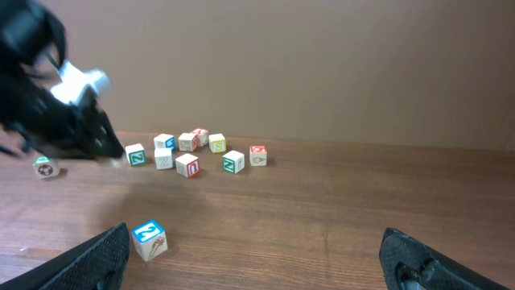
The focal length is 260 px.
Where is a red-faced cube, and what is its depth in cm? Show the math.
Position in the image: (258, 149)
Opposite edges: (258, 145), (258, 165)
Span in the image = 165 − 145 = 20 px
Actual span ≈ 4.0 cm
Depth = focal length × actual span / span in the image = 260 × 4.0 / 20 = 52.0 cm
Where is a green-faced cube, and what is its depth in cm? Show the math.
Position in the image: (134, 150)
Opposite edges: (133, 145), (138, 165)
Span in the image = √((138 − 133)² + (165 − 145)²) = 21 px
Actual span ≈ 3.9 cm
Depth = focal length × actual span / span in the image = 260 × 3.9 / 21 = 48.3 cm
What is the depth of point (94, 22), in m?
0.555
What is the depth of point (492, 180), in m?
0.483
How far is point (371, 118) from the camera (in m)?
0.595
